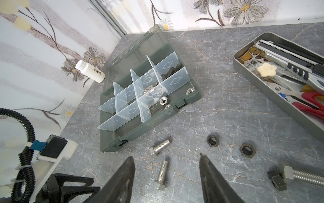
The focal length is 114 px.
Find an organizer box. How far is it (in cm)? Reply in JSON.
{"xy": [157, 121], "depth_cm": 28.6}
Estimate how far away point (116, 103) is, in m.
0.338
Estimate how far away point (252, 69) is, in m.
0.243
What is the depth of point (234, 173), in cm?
20.1
